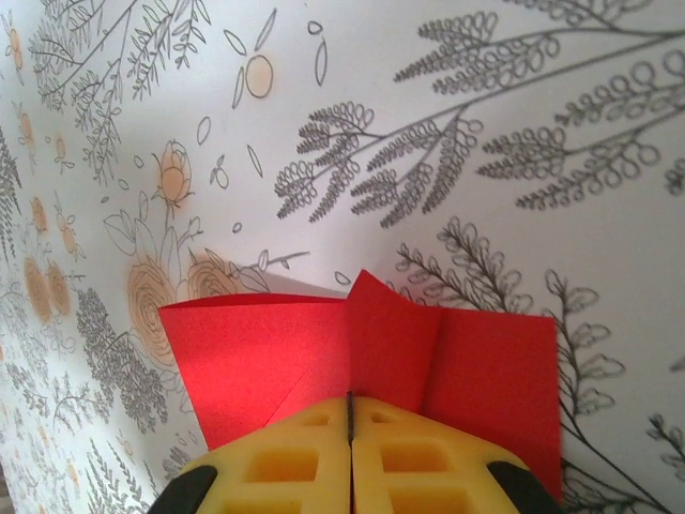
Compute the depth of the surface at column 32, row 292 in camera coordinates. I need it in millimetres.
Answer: 253 mm.
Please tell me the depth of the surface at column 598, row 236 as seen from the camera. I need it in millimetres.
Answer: 58 mm.
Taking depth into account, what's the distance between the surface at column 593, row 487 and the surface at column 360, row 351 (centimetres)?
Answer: 4.5 cm.
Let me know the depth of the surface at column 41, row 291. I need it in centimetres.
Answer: 24.0 cm.
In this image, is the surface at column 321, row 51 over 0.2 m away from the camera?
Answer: No.
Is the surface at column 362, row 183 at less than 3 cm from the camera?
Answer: No.
